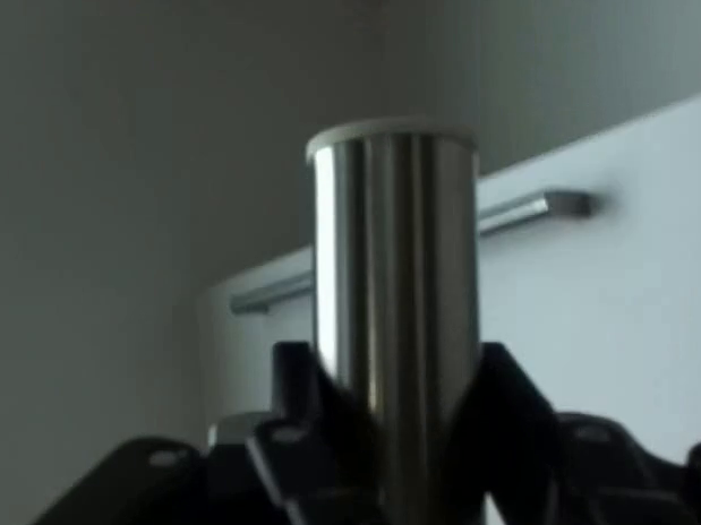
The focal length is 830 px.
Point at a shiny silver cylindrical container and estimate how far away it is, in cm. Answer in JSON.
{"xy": [394, 164], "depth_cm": 14.6}
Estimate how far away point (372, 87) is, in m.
1.110
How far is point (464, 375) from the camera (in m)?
0.145
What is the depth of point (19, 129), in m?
0.880
